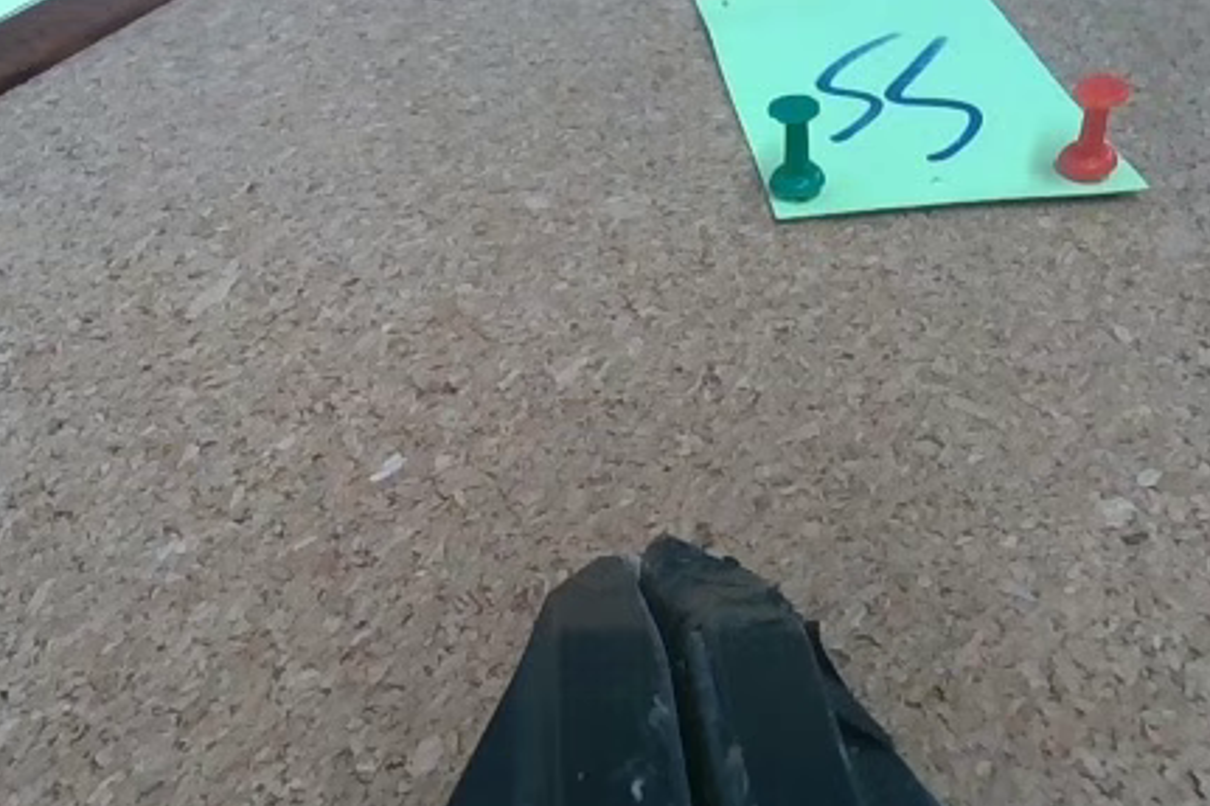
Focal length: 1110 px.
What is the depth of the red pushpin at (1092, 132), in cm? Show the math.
True size ~ 1.4 cm
Edge pixels: (1083, 180), (1105, 73)
Apparent size = sqrt((1105 - 1083)**2 + (180 - 73)**2) = 109 px
Distance = focal length * true size / apparent size = 1110 * 1.4 / 109 = 14.3 cm
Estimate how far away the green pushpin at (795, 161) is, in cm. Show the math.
True size ~ 1.6 cm
Edge pixels: (795, 96), (795, 203)
Apparent size = 203 - 96 = 107 px
Distance = focal length * true size / apparent size = 1110 * 1.6 / 107 = 16.6 cm
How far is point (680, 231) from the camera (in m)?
0.15
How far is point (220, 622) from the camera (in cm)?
10.9
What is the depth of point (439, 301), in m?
0.14
